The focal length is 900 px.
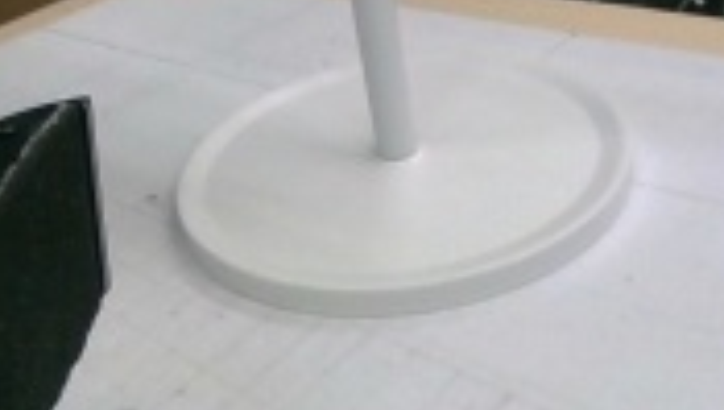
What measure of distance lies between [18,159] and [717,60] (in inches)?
17.78

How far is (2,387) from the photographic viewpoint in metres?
0.08

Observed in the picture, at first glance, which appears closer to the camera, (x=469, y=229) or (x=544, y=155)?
(x=469, y=229)

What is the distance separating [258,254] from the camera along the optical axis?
1.200 ft

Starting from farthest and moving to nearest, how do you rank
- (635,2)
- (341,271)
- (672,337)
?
1. (635,2)
2. (341,271)
3. (672,337)

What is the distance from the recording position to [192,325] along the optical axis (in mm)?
353

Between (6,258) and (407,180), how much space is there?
32.4 centimetres

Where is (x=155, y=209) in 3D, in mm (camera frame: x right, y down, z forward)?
(-99, 1, 431)

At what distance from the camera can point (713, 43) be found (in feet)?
1.61

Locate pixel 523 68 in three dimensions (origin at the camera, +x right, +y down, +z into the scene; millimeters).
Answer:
(85, -73, 473)

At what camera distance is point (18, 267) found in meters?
0.08

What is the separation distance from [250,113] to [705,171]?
22.7cm

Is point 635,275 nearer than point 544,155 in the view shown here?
Yes

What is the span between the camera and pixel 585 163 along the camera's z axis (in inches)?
15.28

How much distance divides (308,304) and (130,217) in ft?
0.41

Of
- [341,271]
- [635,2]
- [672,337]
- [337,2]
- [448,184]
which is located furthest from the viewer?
[635,2]

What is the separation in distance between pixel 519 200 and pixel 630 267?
2.07 inches

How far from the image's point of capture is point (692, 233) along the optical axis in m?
0.35

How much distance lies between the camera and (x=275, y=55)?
1.858ft

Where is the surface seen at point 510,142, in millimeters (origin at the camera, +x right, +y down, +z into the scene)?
(68, -29, 412)

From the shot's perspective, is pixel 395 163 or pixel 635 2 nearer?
pixel 395 163

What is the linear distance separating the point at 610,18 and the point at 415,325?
0.29 m

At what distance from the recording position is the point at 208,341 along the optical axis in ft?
1.12
